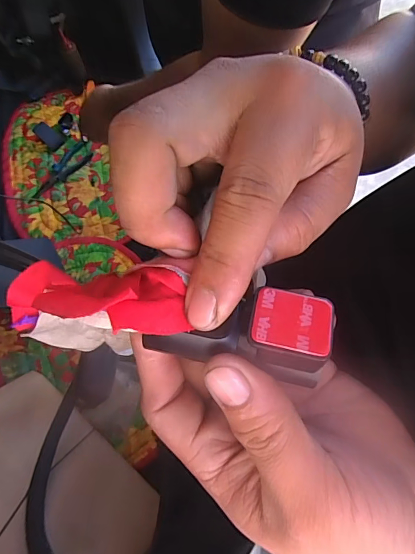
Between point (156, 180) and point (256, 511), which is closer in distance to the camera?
point (156, 180)

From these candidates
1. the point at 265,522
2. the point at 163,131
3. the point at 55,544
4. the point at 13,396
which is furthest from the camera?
the point at 13,396

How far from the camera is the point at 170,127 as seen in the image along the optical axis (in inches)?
4.59

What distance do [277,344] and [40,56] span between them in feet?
4.094

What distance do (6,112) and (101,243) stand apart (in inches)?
17.67

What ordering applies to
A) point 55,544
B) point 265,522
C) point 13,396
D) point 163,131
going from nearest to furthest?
point 163,131 → point 265,522 → point 55,544 → point 13,396

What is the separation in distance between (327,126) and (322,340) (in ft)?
0.243

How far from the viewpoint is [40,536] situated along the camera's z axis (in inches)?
21.99

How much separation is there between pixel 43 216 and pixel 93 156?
19.6 cm

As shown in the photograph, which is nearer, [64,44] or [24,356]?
[24,356]

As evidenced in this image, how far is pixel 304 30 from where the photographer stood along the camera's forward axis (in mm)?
352

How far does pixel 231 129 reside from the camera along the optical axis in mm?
133

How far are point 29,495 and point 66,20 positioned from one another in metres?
1.176

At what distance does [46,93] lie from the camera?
996 mm

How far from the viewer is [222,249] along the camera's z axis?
123mm

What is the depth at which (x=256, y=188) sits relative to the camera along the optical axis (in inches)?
4.74

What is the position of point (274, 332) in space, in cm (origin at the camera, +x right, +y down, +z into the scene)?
(2.2, 1.8, 12.8)

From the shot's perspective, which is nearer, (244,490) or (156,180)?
(156,180)

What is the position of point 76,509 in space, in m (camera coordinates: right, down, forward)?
(-0.202, 0.357, 0.603)

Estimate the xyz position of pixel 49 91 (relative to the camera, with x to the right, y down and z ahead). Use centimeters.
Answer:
(-40.7, -47.9, 99.6)

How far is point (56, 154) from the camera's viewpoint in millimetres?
951

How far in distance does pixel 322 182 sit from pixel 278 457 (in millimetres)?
100

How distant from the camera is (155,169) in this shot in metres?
0.117
